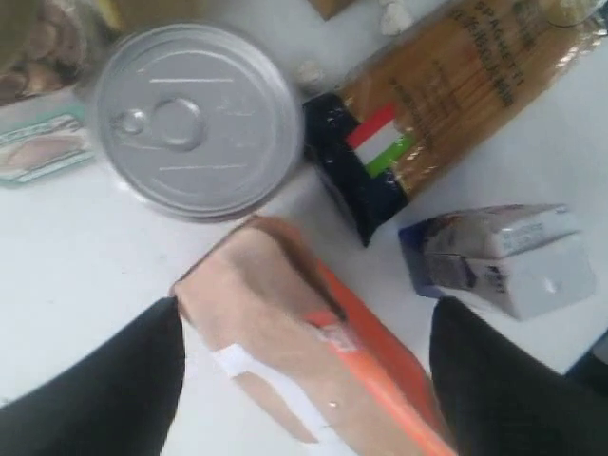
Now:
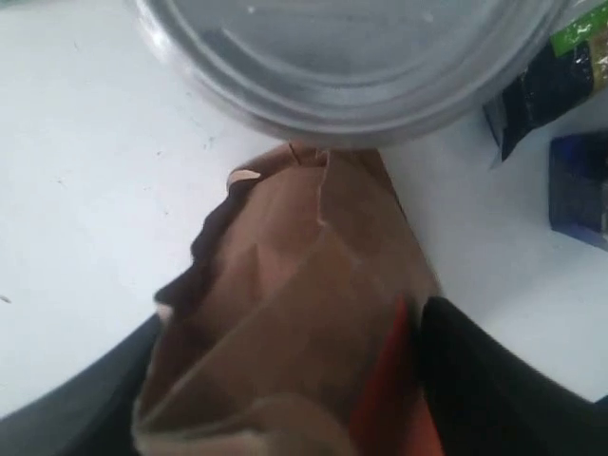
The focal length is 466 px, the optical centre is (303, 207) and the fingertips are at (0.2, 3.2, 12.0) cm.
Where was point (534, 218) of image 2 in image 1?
[402, 286]
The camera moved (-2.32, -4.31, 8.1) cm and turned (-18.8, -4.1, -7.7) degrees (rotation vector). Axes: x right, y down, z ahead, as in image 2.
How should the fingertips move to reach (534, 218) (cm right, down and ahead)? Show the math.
Match in image 1: (402, 286)
Lens distortion: small
Without the rotation = (402, 286) rotated by (18.8, 4.1, 7.7) degrees = (436, 147)
Parallax in x = 436 - 534 = -98 px
Pixels from centre = 436 - 303 = 133 px
Depth = (focal length * move right - pixels from centre * move ahead) / parallax = (466 * (-2.32) - 133 * 8.1) / (-98) = (-1081.12 - 1077.3) / (-98) = -2158.42 / (-98) = 22.0 cm
Right of the camera = (x - centre x) * depth / focal length = (534 - 303) * 22.0 / 466 = 10.9 cm
Down from the camera = (y - centre y) * depth / focal length = (218 - 207) * 22.0 / 466 = 0.5 cm
Offset = (right, down, depth) - fingertips = (10.9, 0.5, 22.0) - (0.2, 3.2, 12.0) = (10.7, -2.7, 10.0) cm
Between the fingers? no
